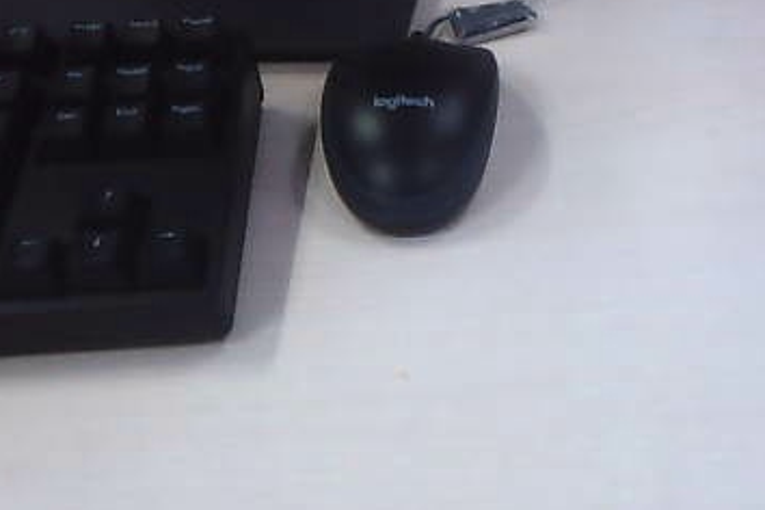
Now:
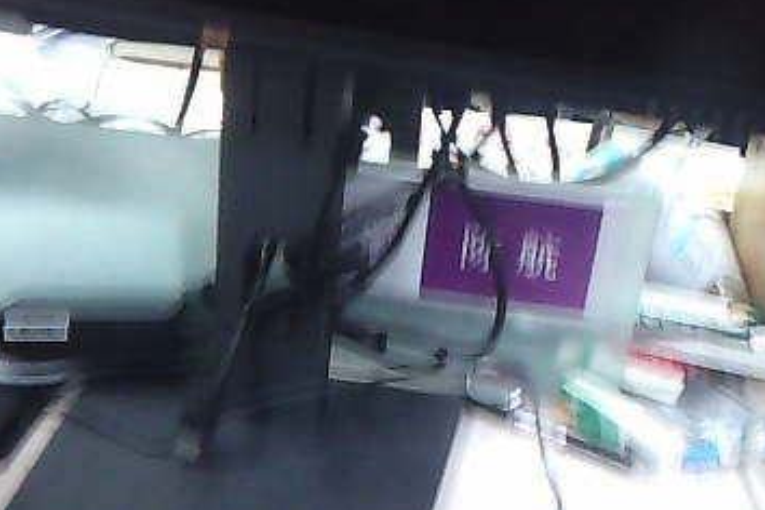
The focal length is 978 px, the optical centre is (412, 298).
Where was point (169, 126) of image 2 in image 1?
out of view
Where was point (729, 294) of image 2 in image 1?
out of view
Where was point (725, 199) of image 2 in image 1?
out of view
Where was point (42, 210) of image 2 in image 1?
out of view
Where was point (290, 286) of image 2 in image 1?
out of view
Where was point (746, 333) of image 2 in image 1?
out of view
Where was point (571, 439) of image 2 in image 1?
out of view
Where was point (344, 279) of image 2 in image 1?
out of view
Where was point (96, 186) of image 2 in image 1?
out of view
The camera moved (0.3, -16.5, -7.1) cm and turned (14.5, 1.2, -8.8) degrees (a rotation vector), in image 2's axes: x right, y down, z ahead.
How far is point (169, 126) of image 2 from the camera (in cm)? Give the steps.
Same point in image 1: out of view, so can't triangulate
Depth: about 65.3 cm
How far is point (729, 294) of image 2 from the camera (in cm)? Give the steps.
Same point in image 1: out of view, so can't triangulate
Depth: about 76.2 cm
